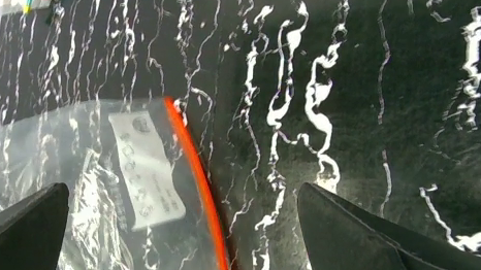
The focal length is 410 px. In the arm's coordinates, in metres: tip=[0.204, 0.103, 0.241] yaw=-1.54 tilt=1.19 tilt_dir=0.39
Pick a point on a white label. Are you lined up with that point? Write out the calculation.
White label: at (145, 164)
Where the gripper would land if it went straight down: (379, 200)
Error right in the image: about -0.254 m
Error up in the image: about 0.048 m
Image right, in the arm's axes = (cos(yaw), sin(yaw)) = (cos(-1.54), sin(-1.54)) = (0.031, -1.000)
Image up, in the arm's axes = (-sin(yaw), cos(yaw)) = (1.000, 0.031)
Move = error right * image right + error up * image up = -0.254 * (0.031, -1.000) + 0.048 * (1.000, 0.031) = (0.040, 0.255) m
New position = tip + move = (0.204, 0.103) + (0.040, 0.255) = (0.244, 0.358) m
Length of the move = sqrt(0.040^2 + 0.255^2) = 0.258 m
Lined up (within 0.02 m)? 0.258 >= 0.02, so no
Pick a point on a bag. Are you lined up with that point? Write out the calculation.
Bag: at (145, 266)
Where the gripper would land if it went straight down: (379, 200)
Error right in the image: about -0.251 m
Error up in the image: about -0.069 m
Image right, in the arm's axes = (cos(yaw), sin(yaw)) = (cos(-1.54), sin(-1.54)) = (0.031, -1.000)
Image up, in the arm's axes = (-sin(yaw), cos(yaw)) = (1.000, 0.031)
Move = error right * image right + error up * image up = -0.251 * (0.031, -1.000) + (-0.069) * (1.000, 0.031) = (-0.077, 0.249) m
New position = tip + move = (0.204, 0.103) + (-0.077, 0.249) = (0.127, 0.352) m
Length of the move = sqrt((-0.077)^2 + 0.249^2) = 0.261 m
Lined up (within 0.02 m)? 0.261 >= 0.02, so no
